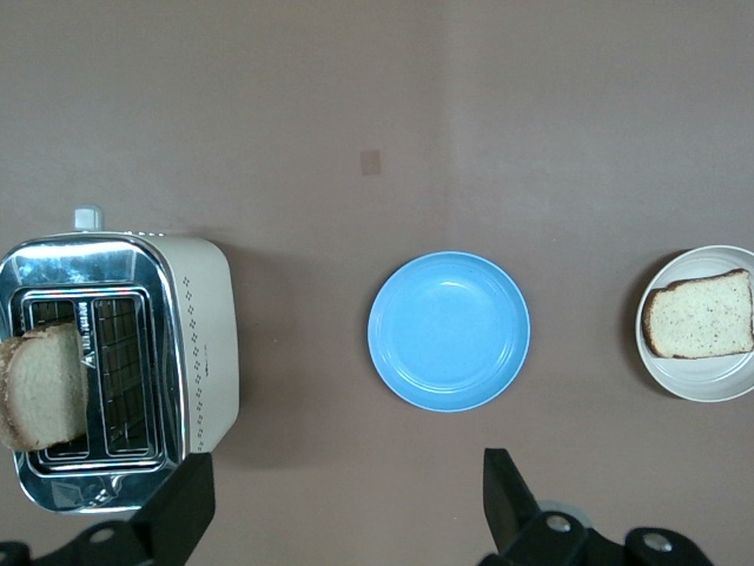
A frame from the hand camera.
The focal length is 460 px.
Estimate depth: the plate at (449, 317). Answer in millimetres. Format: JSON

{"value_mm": 570}

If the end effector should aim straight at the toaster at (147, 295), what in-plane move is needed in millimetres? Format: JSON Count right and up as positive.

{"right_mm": -188, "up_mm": 36}

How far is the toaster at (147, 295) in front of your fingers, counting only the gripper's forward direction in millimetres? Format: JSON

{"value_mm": 226}

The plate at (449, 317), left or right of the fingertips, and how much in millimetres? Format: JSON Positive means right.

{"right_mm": 95}

